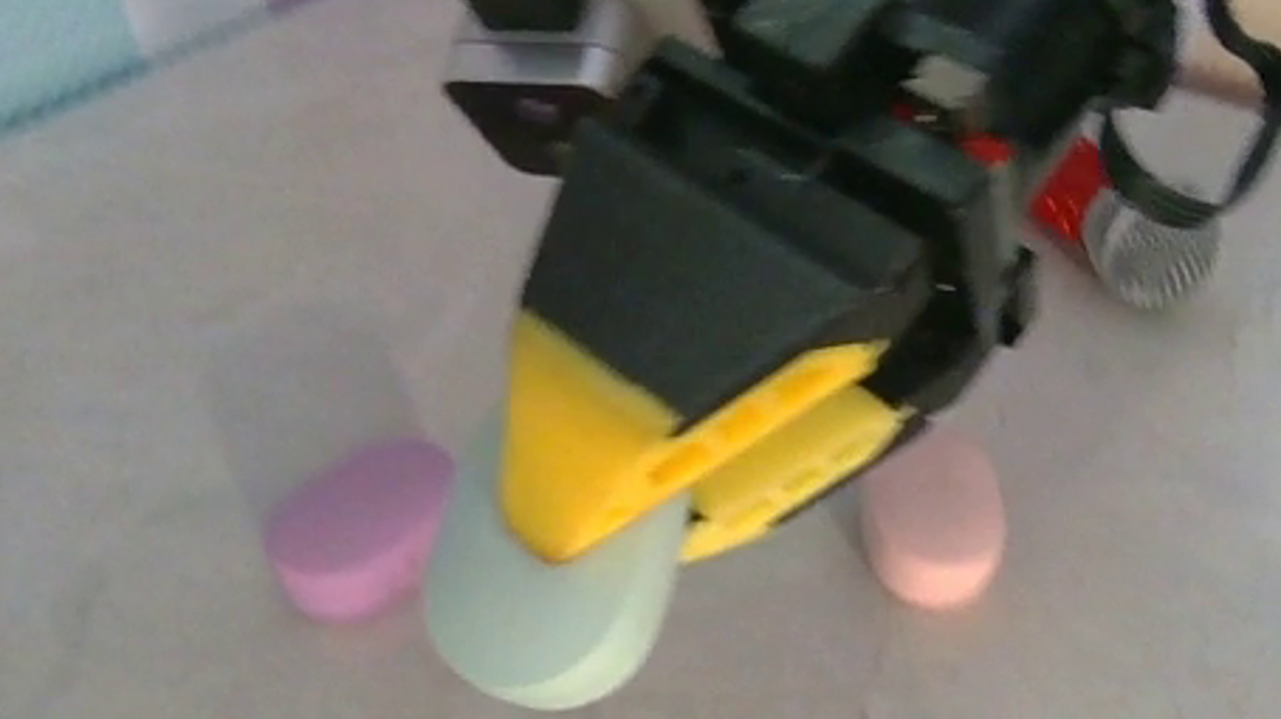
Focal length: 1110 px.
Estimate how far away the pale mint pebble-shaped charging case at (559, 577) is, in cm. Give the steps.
Real span: about 4.3 cm
Edge pixels: (439, 537), (664, 612)
Span in pixels = sqrt((664 - 439)^2 + (612 - 537)^2) = 237 px
Distance = focal length * real span / span in pixels = 1110 * 4.3 / 237 = 20.1 cm
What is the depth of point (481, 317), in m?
0.425
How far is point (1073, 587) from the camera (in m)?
0.339
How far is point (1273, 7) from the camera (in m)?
0.628
